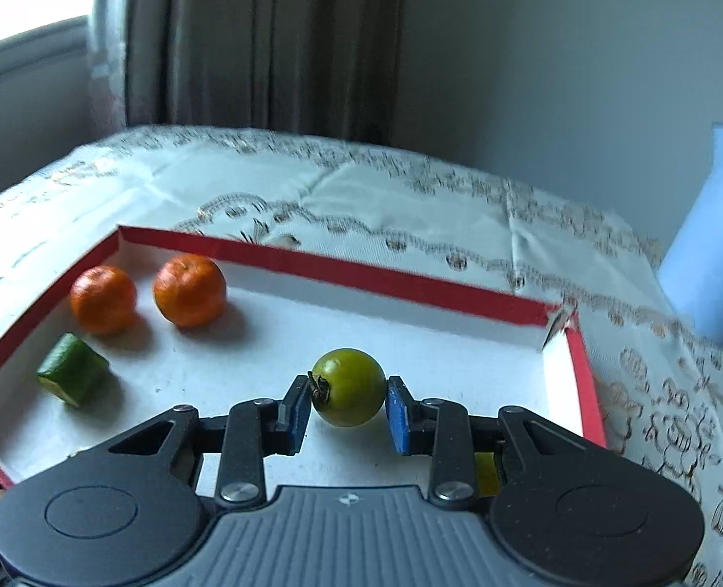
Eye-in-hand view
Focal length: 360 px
If I drew a straight line from the green tomato at (350, 387) to the oranges at (190, 291), how long would it be? Round it. Answer: approximately 11 centimeters
How far away does the oranges at (190, 291) sit from the point where this was shot? Round it. Answer: approximately 19 centimeters
Has the box at (449, 292) got more than 9 centimeters of space between it and the camera? Answer: yes
